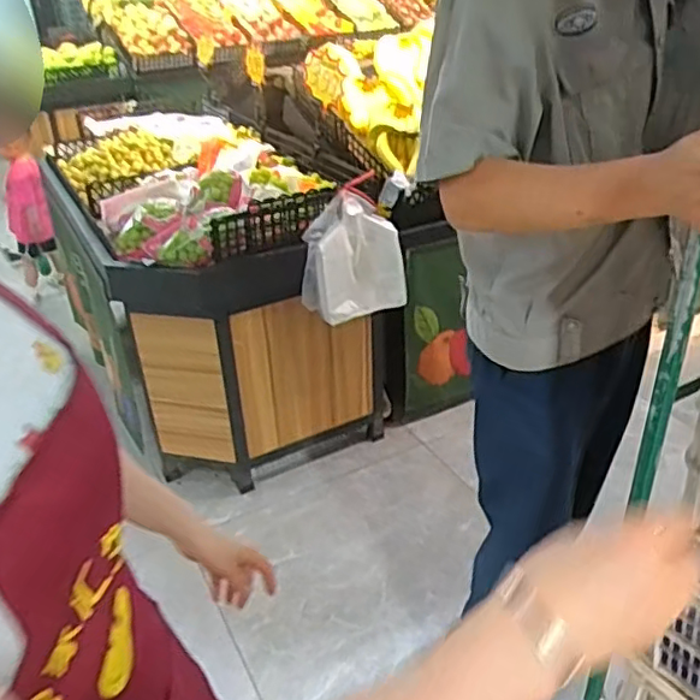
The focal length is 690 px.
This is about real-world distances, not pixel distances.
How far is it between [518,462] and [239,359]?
1.026 m

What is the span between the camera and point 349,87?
6.806 ft

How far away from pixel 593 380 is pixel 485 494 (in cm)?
29.1

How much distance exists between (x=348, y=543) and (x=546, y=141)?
134.4cm

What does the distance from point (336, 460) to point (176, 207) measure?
960 millimetres

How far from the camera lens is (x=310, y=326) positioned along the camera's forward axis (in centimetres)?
200.9

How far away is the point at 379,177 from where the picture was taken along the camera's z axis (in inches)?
74.87

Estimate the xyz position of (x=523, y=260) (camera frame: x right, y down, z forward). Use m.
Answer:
(0.239, -0.123, 0.948)

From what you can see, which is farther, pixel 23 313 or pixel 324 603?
pixel 324 603

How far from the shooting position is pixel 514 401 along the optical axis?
1.083m

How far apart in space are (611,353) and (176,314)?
46.41 inches

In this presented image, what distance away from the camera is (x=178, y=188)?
6.719 ft

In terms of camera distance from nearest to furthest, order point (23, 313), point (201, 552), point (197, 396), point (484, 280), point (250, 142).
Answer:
point (23, 313), point (201, 552), point (484, 280), point (197, 396), point (250, 142)

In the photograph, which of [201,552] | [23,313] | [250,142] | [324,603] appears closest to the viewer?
[23,313]

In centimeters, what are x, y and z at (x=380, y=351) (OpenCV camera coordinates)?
(9.8, 0.6, 221.3)

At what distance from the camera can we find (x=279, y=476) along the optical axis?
2237 millimetres

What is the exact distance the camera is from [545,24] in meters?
0.817

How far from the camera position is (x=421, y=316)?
2.220 meters

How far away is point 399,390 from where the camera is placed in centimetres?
233.4

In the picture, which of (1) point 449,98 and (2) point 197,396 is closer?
(1) point 449,98

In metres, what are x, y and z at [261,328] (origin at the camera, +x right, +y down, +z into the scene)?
(-0.248, -0.059, 1.932)

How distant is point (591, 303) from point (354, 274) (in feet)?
3.317
